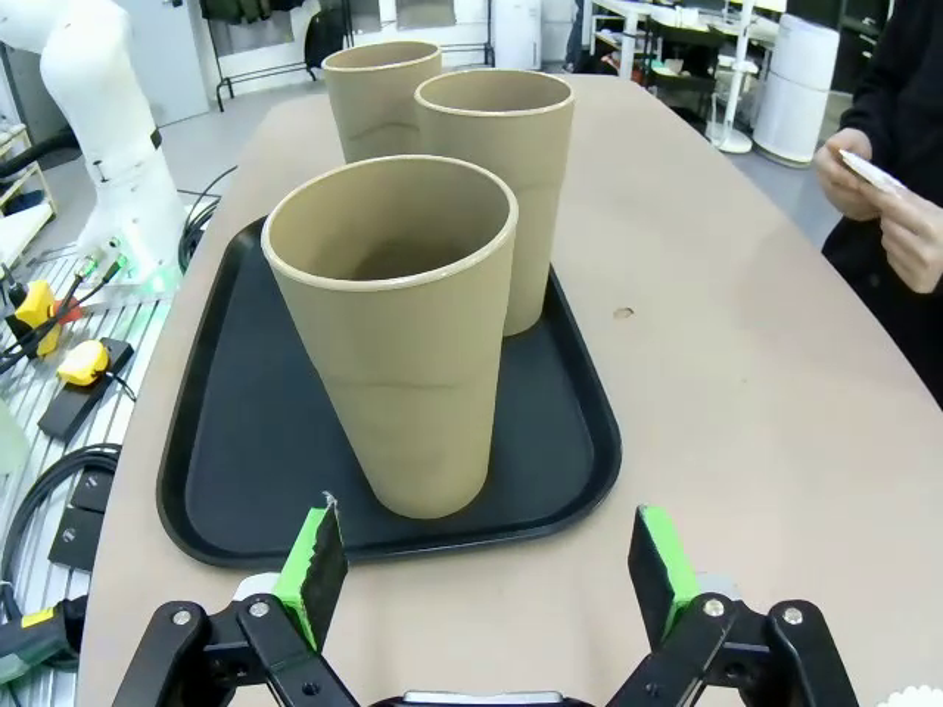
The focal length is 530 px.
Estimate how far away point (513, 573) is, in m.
0.248
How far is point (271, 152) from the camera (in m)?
0.593
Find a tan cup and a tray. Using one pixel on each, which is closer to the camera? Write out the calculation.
Tan cup: at (388, 251), depth: about 22.7 cm
Tray: at (257, 442), depth: about 30.0 cm
Compare the depths: 22.7 < 30.0
Closer to the camera: tan cup
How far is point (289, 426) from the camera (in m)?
0.309
